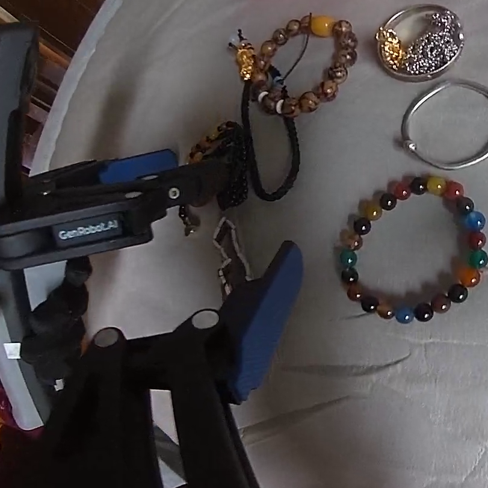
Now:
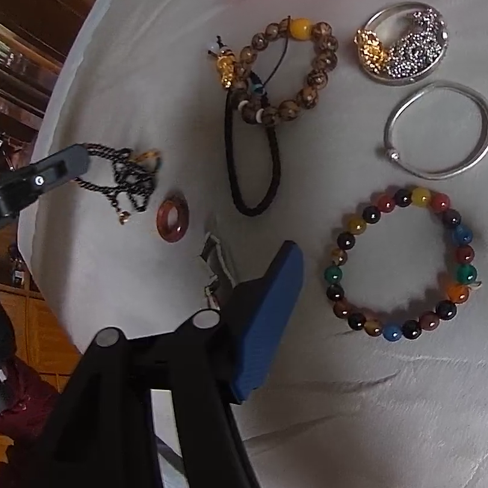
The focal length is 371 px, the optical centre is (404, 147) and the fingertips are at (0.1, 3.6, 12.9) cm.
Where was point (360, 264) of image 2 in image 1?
[374, 248]
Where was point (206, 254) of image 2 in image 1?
[220, 238]
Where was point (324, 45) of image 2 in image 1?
[345, 41]
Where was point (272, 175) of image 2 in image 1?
[291, 163]
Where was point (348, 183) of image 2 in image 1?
[365, 172]
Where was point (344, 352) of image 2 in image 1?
[356, 335]
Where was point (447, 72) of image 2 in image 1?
[463, 70]
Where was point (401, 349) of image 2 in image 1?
[413, 331]
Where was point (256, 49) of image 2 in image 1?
[277, 43]
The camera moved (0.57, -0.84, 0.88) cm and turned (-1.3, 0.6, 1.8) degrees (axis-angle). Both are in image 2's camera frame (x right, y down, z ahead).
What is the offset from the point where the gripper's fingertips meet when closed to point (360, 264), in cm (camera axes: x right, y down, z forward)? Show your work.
In image 1: (374, 248)
Lens distortion: too large to triangulate
Estimated depth ≈ 15.2 cm
Right of the camera ≈ -1.9 cm
Down from the camera ≈ 5.0 cm
Offset = (right, down, depth) - fingertips = (-1.9, 5.0, 15.2) - (0.1, 3.6, 12.9) = (-2.0, 1.4, 2.3) cm
Between the fingers? no
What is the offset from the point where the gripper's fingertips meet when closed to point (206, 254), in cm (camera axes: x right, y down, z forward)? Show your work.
In image 1: (220, 238)
Lens distortion: too large to triangulate
Estimated depth ≈ 17.1 cm
Right of the camera ≈ -10.6 cm
Down from the camera ≈ 5.7 cm
Offset = (right, down, depth) - fingertips = (-10.6, 5.7, 17.1) - (0.1, 3.6, 12.9) = (-10.7, 2.1, 4.2) cm
Between the fingers? no
